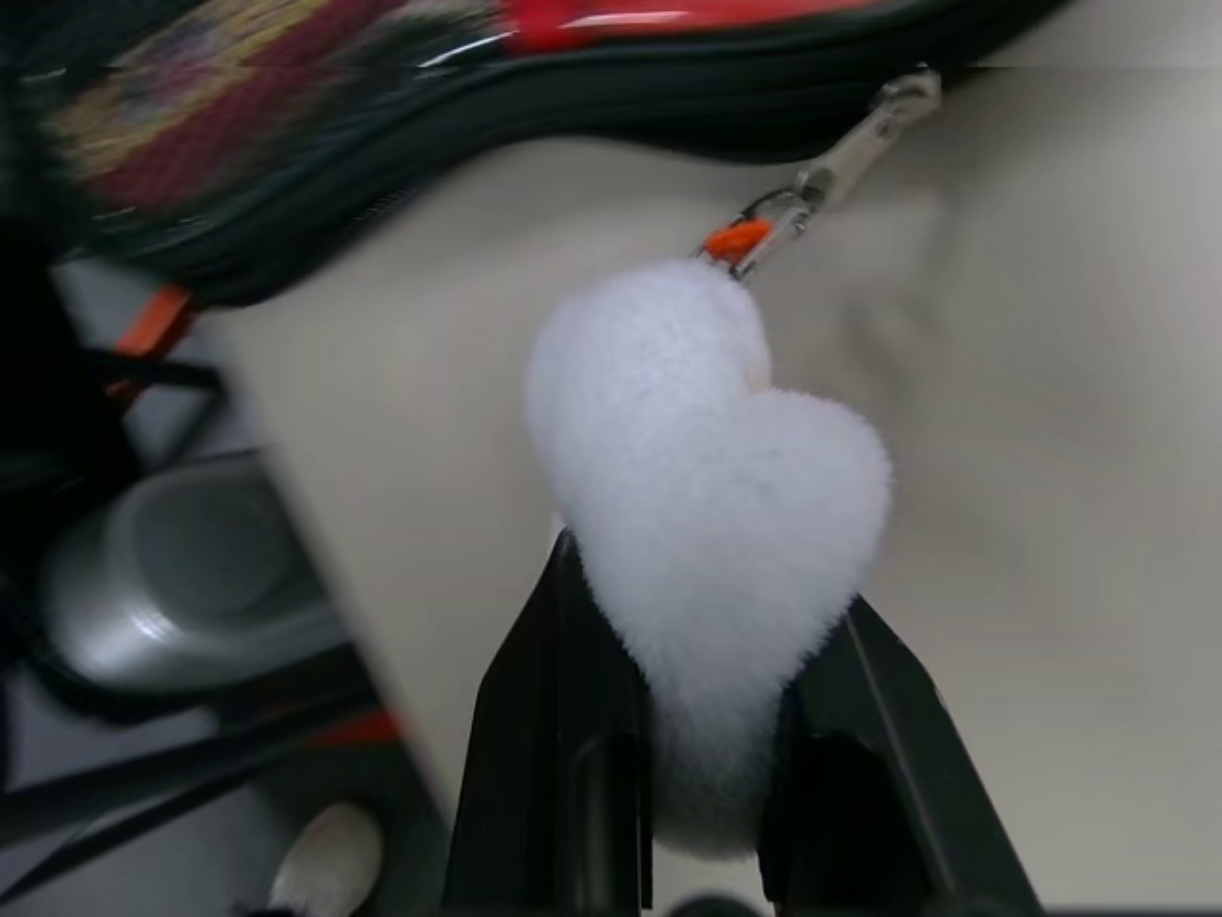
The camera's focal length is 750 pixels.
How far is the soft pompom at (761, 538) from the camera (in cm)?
6.5
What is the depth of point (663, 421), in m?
0.063
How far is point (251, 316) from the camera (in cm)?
17.7
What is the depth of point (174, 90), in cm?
15.9
